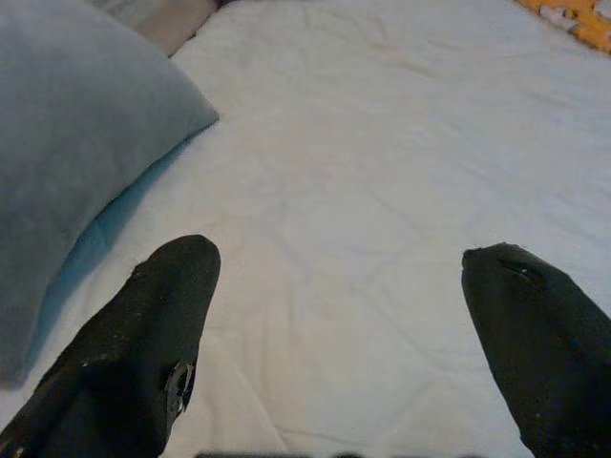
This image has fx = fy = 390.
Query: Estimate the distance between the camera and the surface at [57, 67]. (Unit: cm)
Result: ~33 cm.
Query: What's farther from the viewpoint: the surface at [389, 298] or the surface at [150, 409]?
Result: The surface at [389, 298].
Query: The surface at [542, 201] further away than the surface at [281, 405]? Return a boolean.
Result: True
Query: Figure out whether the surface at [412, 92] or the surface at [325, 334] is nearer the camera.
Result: The surface at [325, 334].
